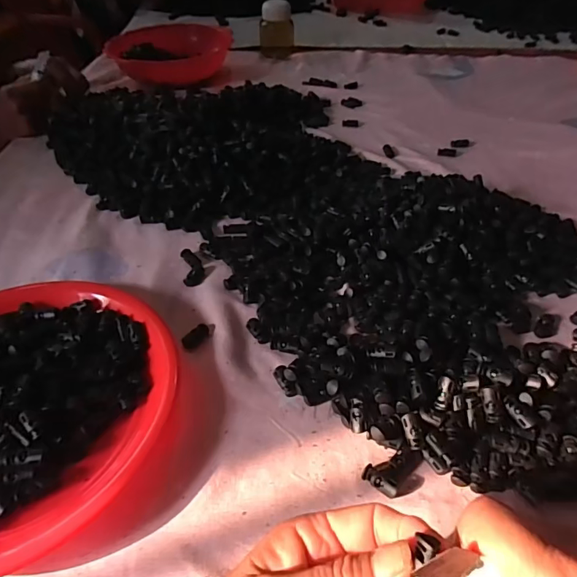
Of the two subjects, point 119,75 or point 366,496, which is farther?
point 119,75

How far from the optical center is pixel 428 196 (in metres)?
0.501

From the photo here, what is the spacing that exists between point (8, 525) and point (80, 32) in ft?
4.558

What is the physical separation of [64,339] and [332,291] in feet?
0.854

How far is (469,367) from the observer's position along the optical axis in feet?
1.255

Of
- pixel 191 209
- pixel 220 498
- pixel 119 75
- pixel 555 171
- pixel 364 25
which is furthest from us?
pixel 364 25

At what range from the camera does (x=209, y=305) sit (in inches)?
17.88

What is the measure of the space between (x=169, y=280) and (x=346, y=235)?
20.1 centimetres

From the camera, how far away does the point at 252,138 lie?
24.06 inches

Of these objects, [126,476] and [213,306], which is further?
[213,306]

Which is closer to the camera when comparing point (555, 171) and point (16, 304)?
point (16, 304)

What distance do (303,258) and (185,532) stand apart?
0.932 feet

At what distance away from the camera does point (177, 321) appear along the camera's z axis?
43.9 centimetres

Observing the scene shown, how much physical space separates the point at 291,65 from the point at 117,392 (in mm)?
806

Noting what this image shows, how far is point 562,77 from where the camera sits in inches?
34.27

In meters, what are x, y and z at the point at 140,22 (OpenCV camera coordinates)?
(-0.386, -0.693, 1.166)

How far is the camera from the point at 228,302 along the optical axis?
454mm

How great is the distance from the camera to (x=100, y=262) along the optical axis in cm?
49.7

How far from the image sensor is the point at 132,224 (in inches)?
21.62

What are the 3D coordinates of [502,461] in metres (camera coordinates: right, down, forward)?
(0.161, 0.130, 0.337)

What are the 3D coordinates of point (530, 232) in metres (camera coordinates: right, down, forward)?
(0.271, -0.063, 0.501)

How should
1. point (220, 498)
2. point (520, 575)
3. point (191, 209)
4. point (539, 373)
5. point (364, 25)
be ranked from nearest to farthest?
1. point (520, 575)
2. point (220, 498)
3. point (539, 373)
4. point (191, 209)
5. point (364, 25)

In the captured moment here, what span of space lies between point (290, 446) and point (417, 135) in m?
0.555
